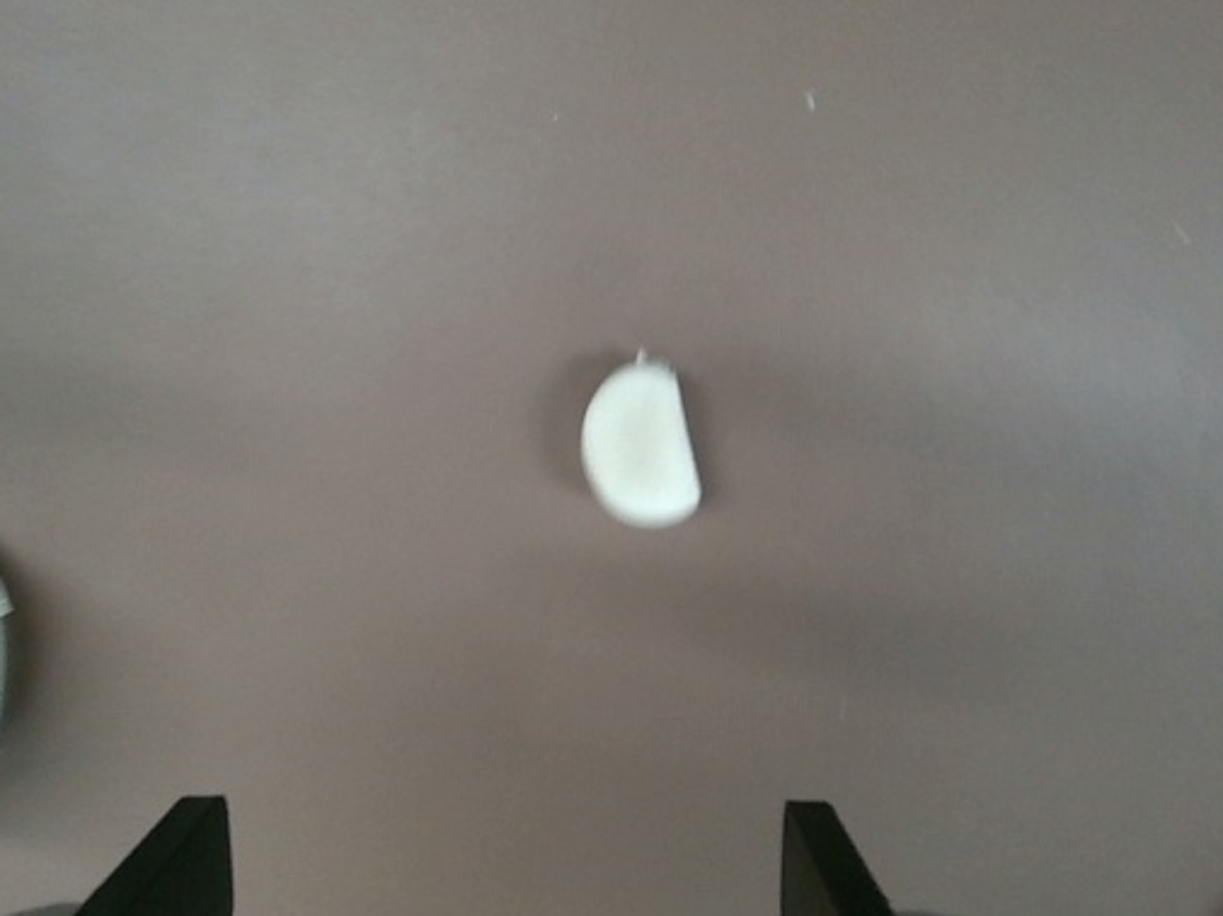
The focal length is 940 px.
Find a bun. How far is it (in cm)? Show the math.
Pixel: (642, 447)
Edges: (619, 369), (653, 527)
Apparent span = √((653 - 619)² + (527 - 369)²) = 162 px
Real span ≈ 6.4 cm
Distance = focal length · real span / apparent span = 940 · 6.4 / 162 = 37.1 cm
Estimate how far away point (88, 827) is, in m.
0.445
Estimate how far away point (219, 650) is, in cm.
42.4
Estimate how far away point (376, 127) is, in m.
0.373
